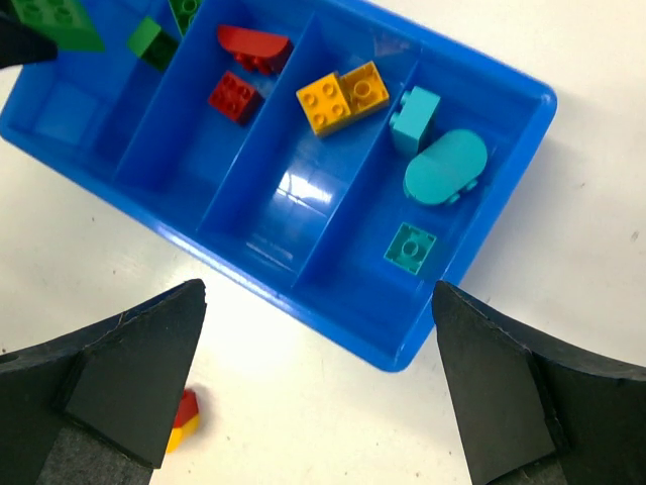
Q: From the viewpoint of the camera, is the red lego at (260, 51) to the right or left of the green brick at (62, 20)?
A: right
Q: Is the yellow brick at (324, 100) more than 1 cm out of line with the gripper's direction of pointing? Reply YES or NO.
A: YES
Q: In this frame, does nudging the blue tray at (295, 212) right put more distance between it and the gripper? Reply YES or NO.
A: NO
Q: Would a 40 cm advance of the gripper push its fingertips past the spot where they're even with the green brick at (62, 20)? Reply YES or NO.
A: YES
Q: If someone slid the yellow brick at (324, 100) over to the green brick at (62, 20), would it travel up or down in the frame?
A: up
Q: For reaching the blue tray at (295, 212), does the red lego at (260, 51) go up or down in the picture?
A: down
